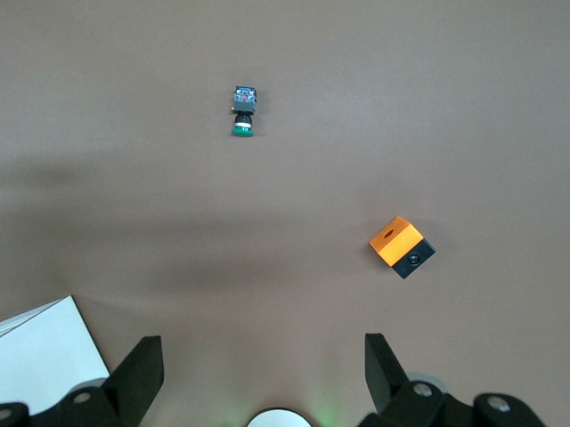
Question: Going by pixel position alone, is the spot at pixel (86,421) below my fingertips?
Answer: yes

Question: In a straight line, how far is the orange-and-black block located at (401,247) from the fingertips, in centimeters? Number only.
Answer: 44.4

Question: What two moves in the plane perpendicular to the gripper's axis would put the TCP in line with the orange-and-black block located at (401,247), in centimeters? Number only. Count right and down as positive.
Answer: [20.1, 4.0]

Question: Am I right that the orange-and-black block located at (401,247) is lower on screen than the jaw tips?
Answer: no

